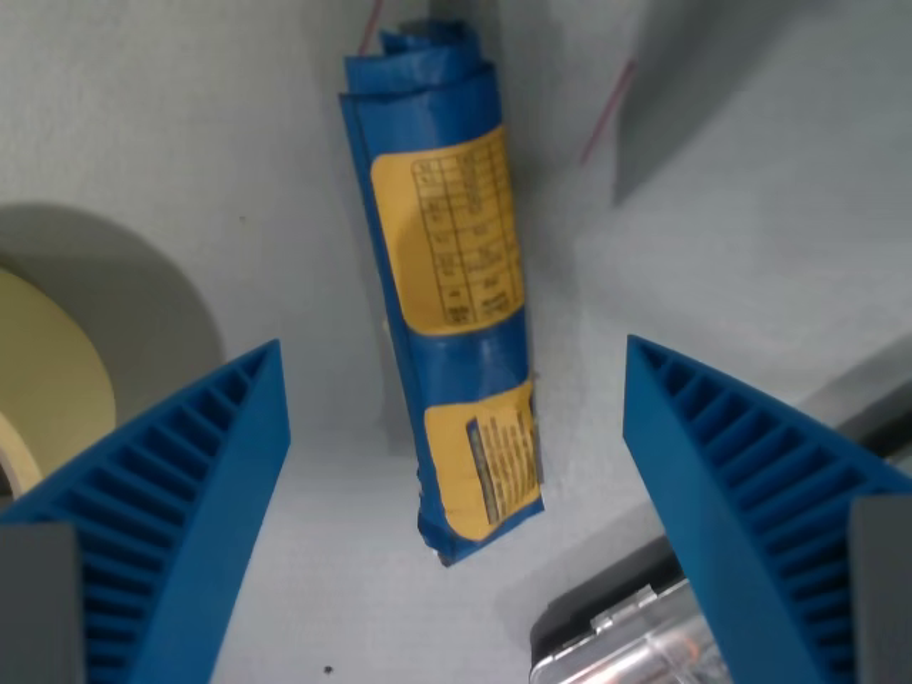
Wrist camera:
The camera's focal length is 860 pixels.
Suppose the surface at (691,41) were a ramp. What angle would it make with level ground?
0°
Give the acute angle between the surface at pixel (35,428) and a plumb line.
3°
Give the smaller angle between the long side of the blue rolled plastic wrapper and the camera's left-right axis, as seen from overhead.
83°
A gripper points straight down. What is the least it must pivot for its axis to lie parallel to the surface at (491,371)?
78°
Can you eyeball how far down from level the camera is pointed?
63°
